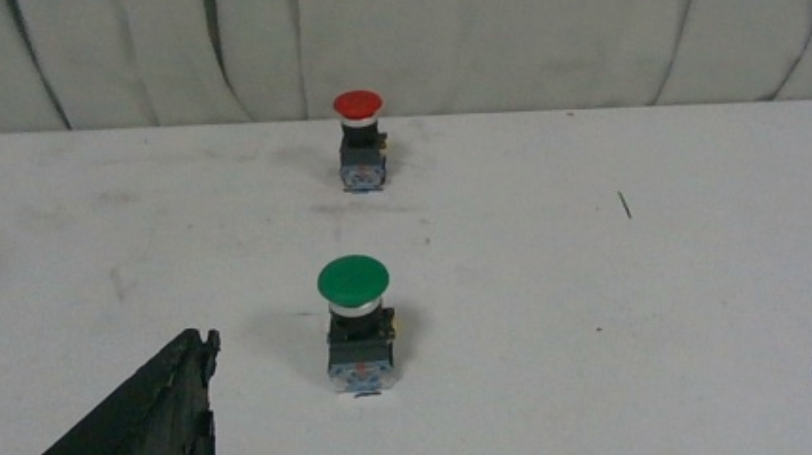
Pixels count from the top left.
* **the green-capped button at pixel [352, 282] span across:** 3.7 centimeters.
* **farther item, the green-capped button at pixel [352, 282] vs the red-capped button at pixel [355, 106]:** The red-capped button.
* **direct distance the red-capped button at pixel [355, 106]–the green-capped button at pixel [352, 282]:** 21.2 centimeters.
